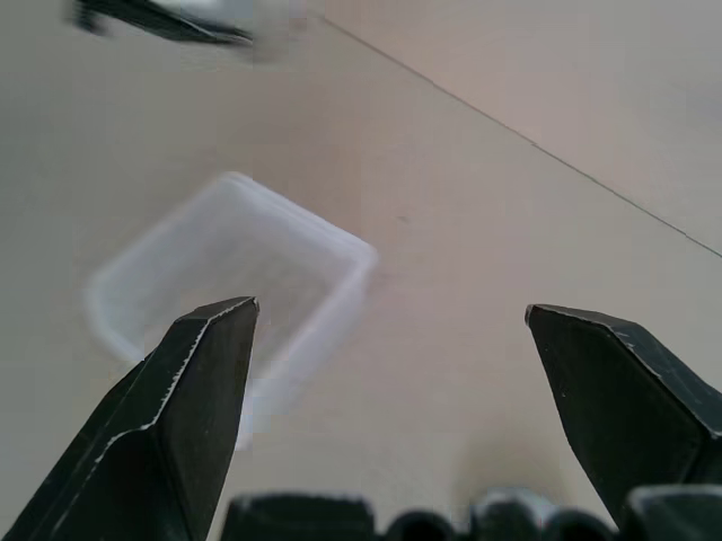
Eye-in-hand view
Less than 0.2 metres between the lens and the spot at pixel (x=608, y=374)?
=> yep
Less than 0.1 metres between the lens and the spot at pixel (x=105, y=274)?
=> nope
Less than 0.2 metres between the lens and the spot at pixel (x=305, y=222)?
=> nope
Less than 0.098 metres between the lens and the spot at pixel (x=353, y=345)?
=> nope
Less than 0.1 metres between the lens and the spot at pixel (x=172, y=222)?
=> nope
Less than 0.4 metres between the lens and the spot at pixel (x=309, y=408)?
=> yep
